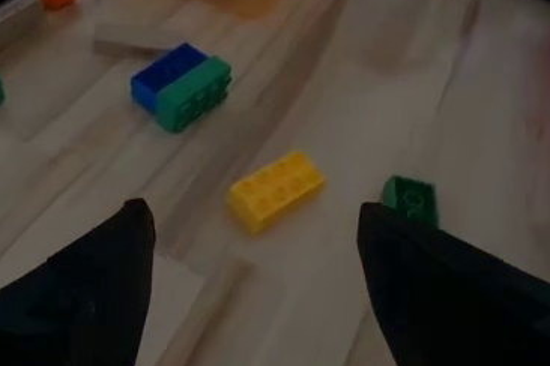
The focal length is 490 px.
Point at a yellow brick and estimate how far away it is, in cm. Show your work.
Pixel: (275, 188)
Endpoints: (235, 216), (313, 162)
Apparent size = sqrt((313 - 235)^2 + (216 - 162)^2) = 95 px
Physical size ≈ 6.9 cm
Distance = focal length * physical size / apparent size = 490 * 6.9 / 95 = 35.6 cm
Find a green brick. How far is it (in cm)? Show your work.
Pixel: (410, 198)
Endpoints: (384, 188), (436, 207)
Apparent size = sqrt((436 - 384)^2 + (207 - 188)^2) = 55 px
Physical size ≈ 3.7 cm
Distance = focal length * physical size / apparent size = 490 * 3.7 / 55 = 33.0 cm
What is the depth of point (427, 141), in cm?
40.7
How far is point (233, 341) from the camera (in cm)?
28.0
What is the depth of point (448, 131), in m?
0.419
